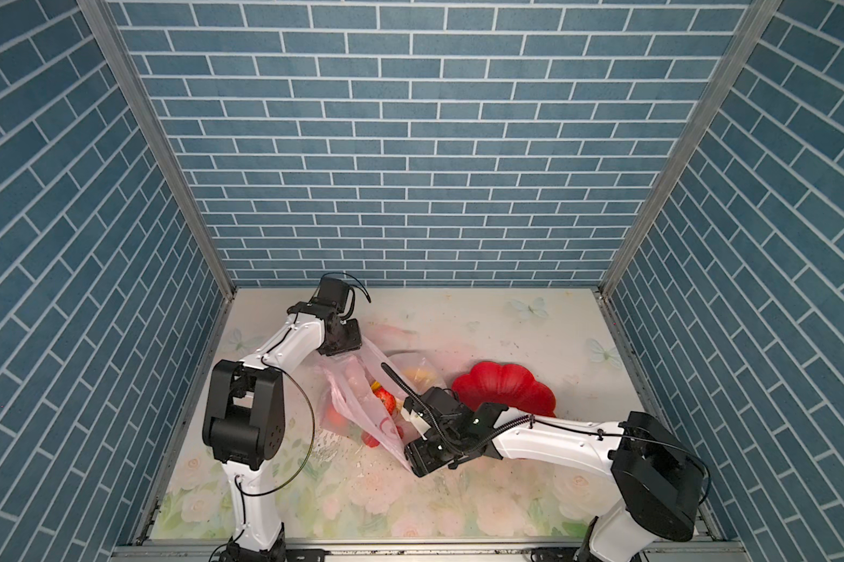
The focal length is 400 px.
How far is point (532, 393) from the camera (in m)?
0.960
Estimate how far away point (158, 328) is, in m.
0.920
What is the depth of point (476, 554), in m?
0.785
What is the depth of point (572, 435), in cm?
52.5
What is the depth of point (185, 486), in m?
0.861
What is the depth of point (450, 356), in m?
1.079
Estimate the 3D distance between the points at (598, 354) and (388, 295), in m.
0.623
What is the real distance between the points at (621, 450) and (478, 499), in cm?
44.1
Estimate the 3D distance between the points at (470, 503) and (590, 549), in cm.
25.2
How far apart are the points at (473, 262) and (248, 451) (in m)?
0.864
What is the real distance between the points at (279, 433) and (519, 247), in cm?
87.1
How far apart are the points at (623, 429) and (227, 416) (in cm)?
51.5
